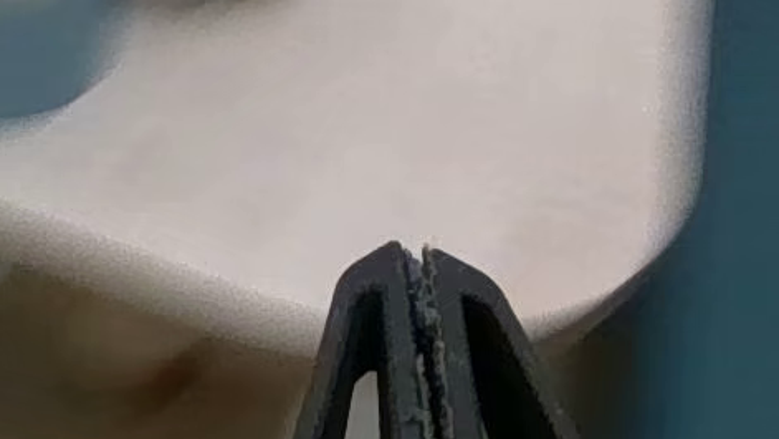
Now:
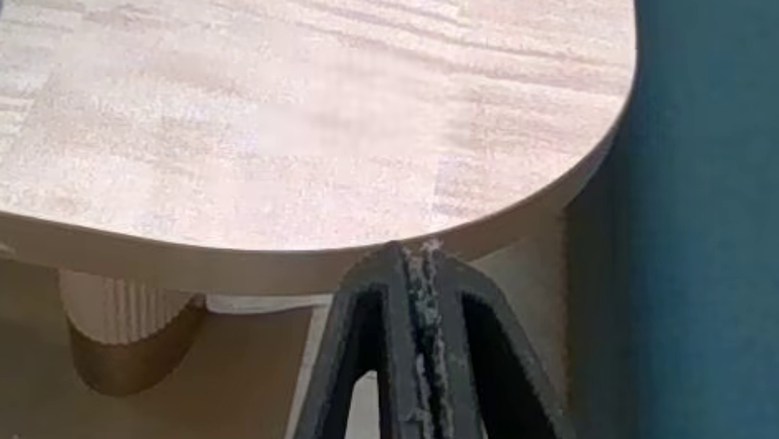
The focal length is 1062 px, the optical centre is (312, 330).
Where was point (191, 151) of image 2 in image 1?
[274, 210]
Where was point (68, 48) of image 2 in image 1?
[175, 96]
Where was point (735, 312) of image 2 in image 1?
[738, 428]
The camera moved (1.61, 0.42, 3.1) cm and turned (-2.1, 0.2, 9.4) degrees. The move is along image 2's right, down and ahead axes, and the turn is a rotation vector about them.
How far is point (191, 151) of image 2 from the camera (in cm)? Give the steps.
Match in image 1: (274, 210)
Lens distortion: small
Without the rotation = (274, 210) rotated by (2.1, -0.2, -9.4) degrees = (248, 179)
Shift in x = 248 - 191 = 57 px
Pixels from centre = 248 - 312 = -64 px
Depth = (focal length · move right - pixels from centre · move ahead) / shift = (1062 · 1.61 - (-64) · 3.1) / 57 = (1709.82 - (-198.4)) / 57 = 1908.22 / 57 = 33.5 cm
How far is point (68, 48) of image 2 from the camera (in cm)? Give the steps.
Match in image 1: (175, 96)
Lens distortion: small
Without the rotation = (175, 96) rotated by (2.1, -0.2, -9.4) degrees = (130, 81)
Shift in x = 130 - 68 = 62 px
Pixels from centre = 130 - 312 = -182 px
Depth = (focal length · move right - pixels from centre · move ahead) / shift = (1062 · 1.61 - (-182) · 3.1) / 62 = (1709.82 - (-564.2)) / 62 = 2274.02 / 62 = 36.7 cm
